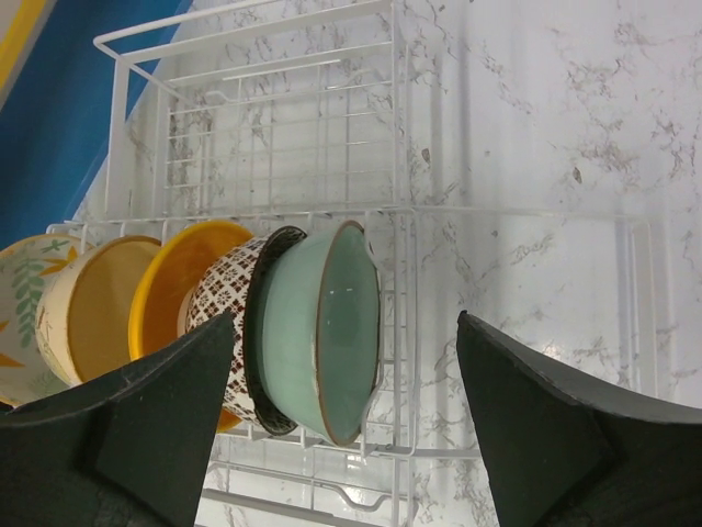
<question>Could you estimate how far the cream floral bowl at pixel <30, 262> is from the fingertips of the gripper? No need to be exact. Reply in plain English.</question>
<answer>Distance is 26 cm.</answer>
